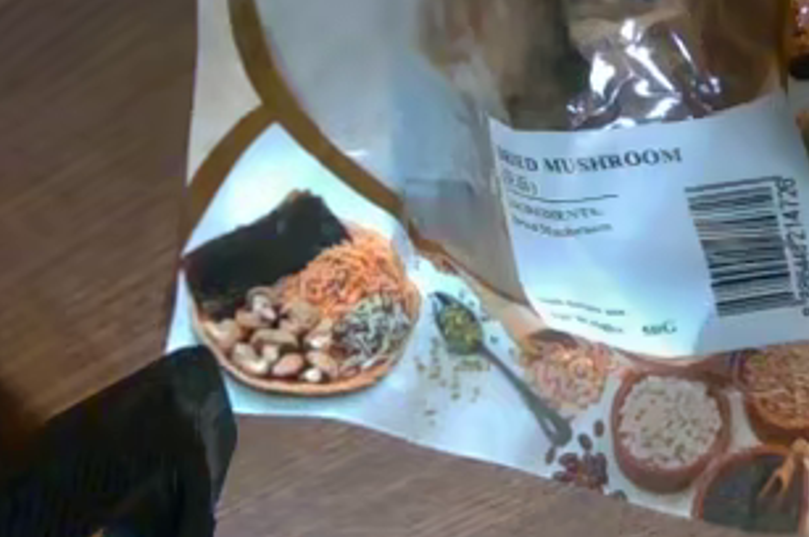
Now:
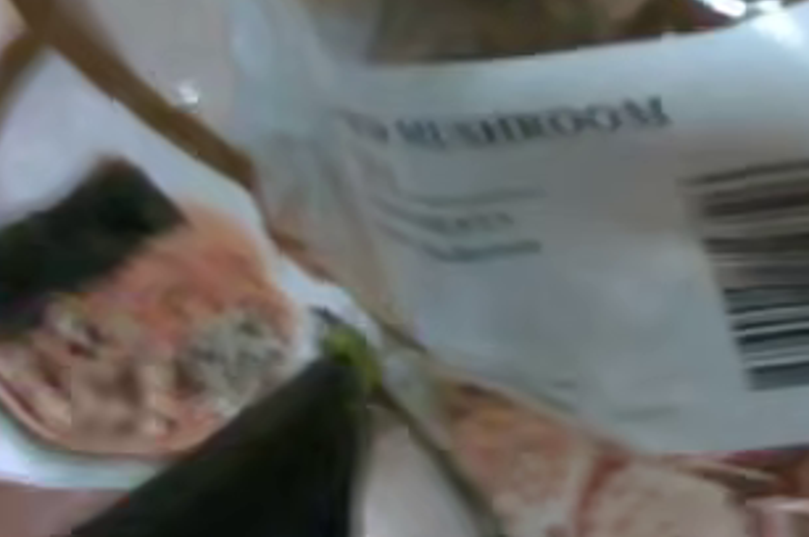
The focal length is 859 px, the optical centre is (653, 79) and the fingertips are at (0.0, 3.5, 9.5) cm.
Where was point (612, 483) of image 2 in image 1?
[635, 389]
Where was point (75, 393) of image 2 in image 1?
[262, 351]
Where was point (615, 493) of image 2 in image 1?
[637, 395]
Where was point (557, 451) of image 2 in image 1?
[598, 374]
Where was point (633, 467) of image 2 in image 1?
[648, 377]
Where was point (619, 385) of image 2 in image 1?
[649, 311]
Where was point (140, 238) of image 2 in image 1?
[316, 246]
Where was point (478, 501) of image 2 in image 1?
[550, 411]
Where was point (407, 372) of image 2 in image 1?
[499, 332]
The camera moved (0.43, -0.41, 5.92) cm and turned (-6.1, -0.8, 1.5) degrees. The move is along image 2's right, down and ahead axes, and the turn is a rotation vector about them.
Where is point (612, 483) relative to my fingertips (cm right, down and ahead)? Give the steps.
In image 1: (635, 389)
Lens distortion: small
Without the rotation = (635, 389) rotated by (6.1, 0.8, -1.5) degrees = (654, 289)
Parallax in y = 289 - 483 = -194 px
Pixels from centre = 289 - 79 = 210 px
Depth = (focal length · move down - pixels from centre · move ahead) / parallax = (859 · (-0.41) - 210 · 5.92) / (-194) = (-352.19 - 1243.2) / (-194) = -1595.39 / (-194) = 8.2 cm
Right of the camera = (x - centre x) · depth / focal length = (612 - 653) · 8.2 / 859 = -0.4 cm
Down from the camera = (y - centre y) · depth / focal length = (483 - 79) · 8.2 / 859 = 3.9 cm
Offset = (right, down, depth) - fingertips = (-0.4, 3.9, 8.2) - (0.0, 3.5, 9.5) = (-0.4, 0.4, -1.3) cm
Would closing now pinch that exact spot? yes
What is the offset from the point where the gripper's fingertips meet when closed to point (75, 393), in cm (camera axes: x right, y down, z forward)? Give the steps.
In image 1: (262, 351)
Lens distortion: small
Without the rotation = (262, 351) rotated by (6.1, 0.8, -1.5) degrees = (293, 262)
Parallax in x = 293 - 75 = 218 px
Pixels from centre = 293 - 653 = -360 px
Depth = (focal length · move right - pixels from centre · move ahead) / parallax = (859 · 0.43 - (-360) · 5.92) / 218 = (369.37 - (-2131.2)) / 218 = 2500.57 / 218 = 11.5 cm
Right of the camera ≈ -7.9 cm
Down from the camera ≈ 4.3 cm
Offset = (right, down, depth) - fingertips = (-7.9, 4.3, 11.5) - (0.0, 3.5, 9.5) = (-7.9, 0.8, 2.0) cm
Would closing now pinch that exact spot? no
